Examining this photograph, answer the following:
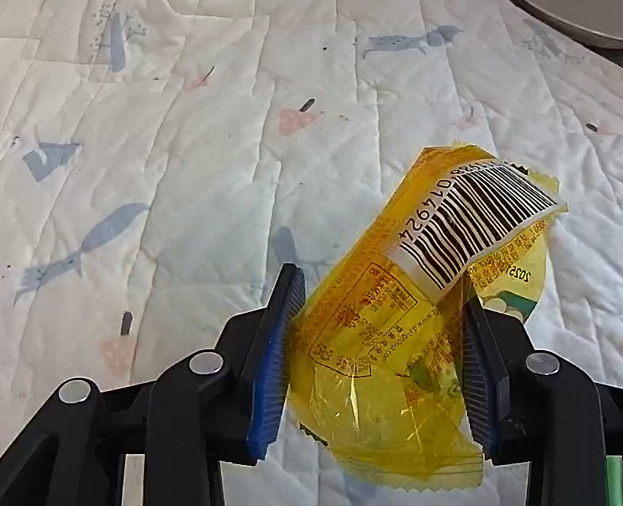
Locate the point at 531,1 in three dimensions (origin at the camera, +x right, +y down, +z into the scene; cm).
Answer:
(19.5, -21.9, 32.1)

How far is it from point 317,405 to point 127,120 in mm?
263

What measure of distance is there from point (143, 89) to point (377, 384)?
0.29 metres

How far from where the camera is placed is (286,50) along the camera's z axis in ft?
1.05

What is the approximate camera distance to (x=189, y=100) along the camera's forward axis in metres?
0.30

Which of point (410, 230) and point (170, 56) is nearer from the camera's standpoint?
point (410, 230)

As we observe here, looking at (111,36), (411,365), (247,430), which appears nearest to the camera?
(247,430)

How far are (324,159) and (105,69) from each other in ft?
0.66

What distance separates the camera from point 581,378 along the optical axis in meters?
0.07

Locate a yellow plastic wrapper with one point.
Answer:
(407, 334)

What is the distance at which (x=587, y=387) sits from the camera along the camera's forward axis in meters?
0.07

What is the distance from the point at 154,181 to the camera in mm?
266

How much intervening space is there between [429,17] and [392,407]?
1.082 ft

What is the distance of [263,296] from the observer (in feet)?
0.74

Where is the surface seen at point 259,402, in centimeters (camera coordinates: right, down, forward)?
(-1.0, 2.7, 7.8)

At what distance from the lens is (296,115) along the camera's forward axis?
28.6 centimetres

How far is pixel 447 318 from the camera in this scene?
10.1cm

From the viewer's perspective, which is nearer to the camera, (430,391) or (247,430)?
(247,430)

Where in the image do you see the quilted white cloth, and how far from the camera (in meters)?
(115, 70), 0.314 meters
